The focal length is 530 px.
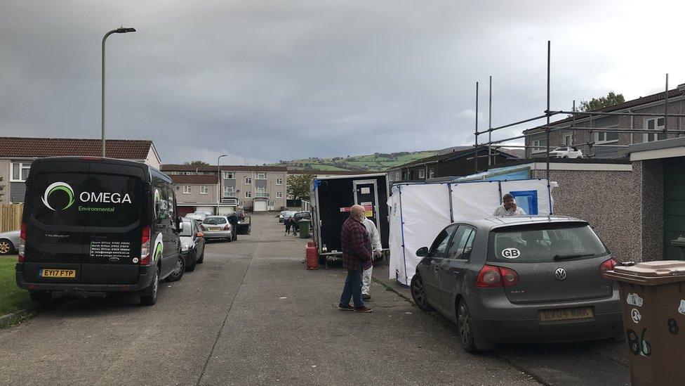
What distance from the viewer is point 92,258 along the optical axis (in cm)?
845

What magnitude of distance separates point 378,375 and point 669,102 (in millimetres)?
22243

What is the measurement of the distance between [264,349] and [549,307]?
3.24m

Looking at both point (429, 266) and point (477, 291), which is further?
point (429, 266)

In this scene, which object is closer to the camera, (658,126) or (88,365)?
(88,365)

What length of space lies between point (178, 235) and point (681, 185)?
34.4 feet

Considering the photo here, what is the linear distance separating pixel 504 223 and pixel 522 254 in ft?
1.65

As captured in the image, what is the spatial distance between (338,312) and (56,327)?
4.17m

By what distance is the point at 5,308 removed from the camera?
8.23 m

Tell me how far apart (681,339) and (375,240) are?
627cm

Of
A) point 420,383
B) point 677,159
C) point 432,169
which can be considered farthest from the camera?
point 432,169

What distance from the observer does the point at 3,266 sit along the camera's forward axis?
1333cm

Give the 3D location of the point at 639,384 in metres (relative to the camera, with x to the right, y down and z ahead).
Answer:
(2.34, 1.51, 4.23)

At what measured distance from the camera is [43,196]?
8.45m

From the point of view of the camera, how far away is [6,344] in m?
6.63

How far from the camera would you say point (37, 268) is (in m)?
8.34

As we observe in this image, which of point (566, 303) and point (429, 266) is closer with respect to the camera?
point (566, 303)

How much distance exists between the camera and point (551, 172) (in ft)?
43.1

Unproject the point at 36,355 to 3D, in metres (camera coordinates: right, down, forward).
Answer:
(-3.50, 1.85, 6.10)

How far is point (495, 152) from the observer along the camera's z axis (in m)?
28.8

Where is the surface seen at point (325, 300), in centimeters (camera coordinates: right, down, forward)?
(-32, 198, 988)

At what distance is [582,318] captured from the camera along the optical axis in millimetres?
5578

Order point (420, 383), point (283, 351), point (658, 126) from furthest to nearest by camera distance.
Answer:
point (658, 126), point (283, 351), point (420, 383)
